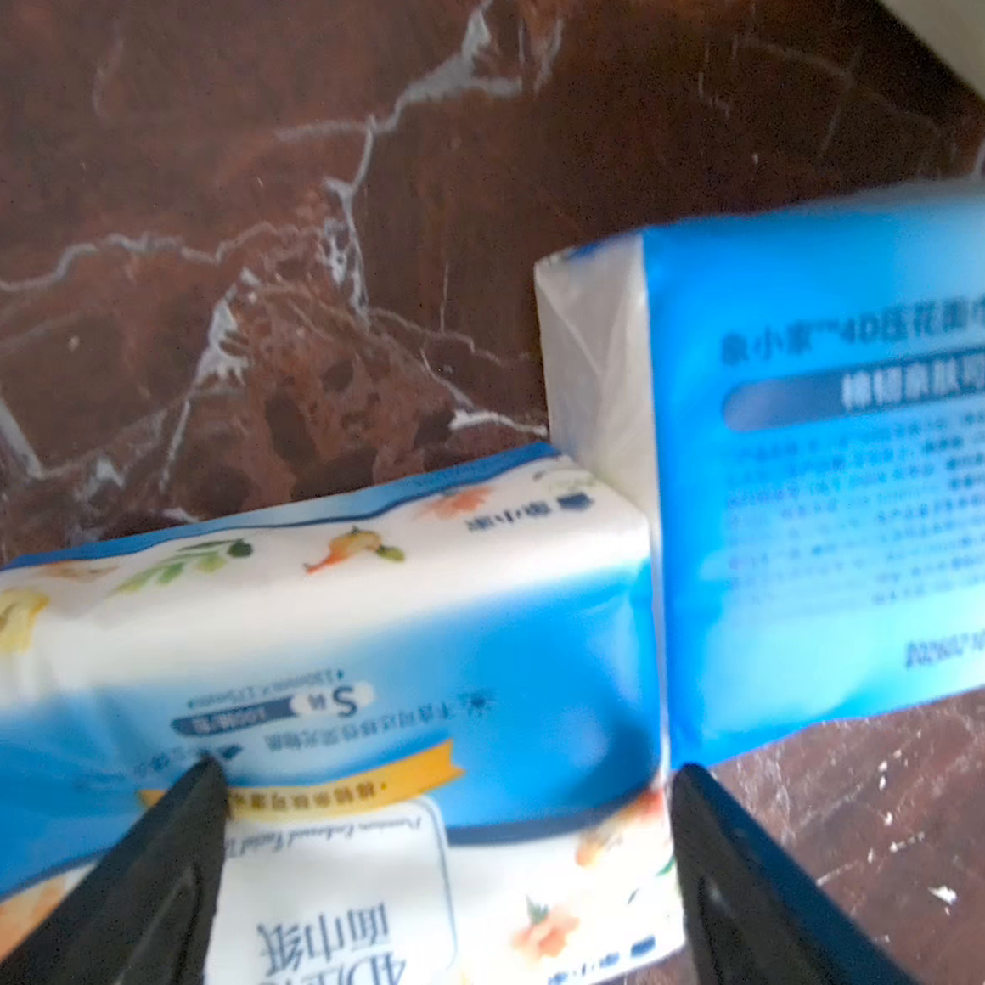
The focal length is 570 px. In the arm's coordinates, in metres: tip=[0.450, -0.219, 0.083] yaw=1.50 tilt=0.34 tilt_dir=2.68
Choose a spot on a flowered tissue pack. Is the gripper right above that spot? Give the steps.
Flowered tissue pack: at (262, 673)
Spot straight below the gripper: (455, 787)
Offset right in the picture ≈ -0.031 m
Offset up in the picture ≈ 0.021 m
Picture right, in the arm's axes = (cos(yaw), sin(yaw)) = (cos(1.50), sin(1.50)) = (0.071, 0.997)
Picture up, in the arm's axes = (-sin(yaw), cos(yaw)) = (-0.997, 0.071)
Move = offset right × picture right + offset up × picture up = -0.031 × (0.071, 0.997) + 0.021 × (-0.997, 0.071) = (-0.023, -0.029) m
Goal = tip + move = (0.450, -0.219) + (-0.023, -0.029) = (0.427, -0.248) m
Length of the move = √((-0.023)² + (-0.029)²) = 0.037 m
Lined up (within 0.02 m)? 0.037 ≥ 0.02, so no
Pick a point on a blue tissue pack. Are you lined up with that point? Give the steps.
Blue tissue pack: at (950, 478)
Spot straight below the gripper: (455, 787)
Offset right in the picture ≈ 0.083 m
Offset up in the picture ≈ 0.049 m
Picture right, in the arm's axes = (cos(yaw), sin(yaw)) = (cos(1.50), sin(1.50)) = (0.071, 0.997)
Picture up, in the arm's axes = (-sin(yaw), cos(yaw)) = (-0.997, 0.071)
Move = offset right × picture right + offset up × picture up = 0.083 × (0.071, 0.997) + 0.049 × (-0.997, 0.071) = (-0.043, 0.086) m
Goal = tip + move = (0.450, -0.219) + (-0.043, 0.086) = (0.407, -0.133) m
Length of the move = √((-0.043)² + 0.086²) = 0.096 m
Lined up (within 0.02 m)? 0.096 ≥ 0.02, so no
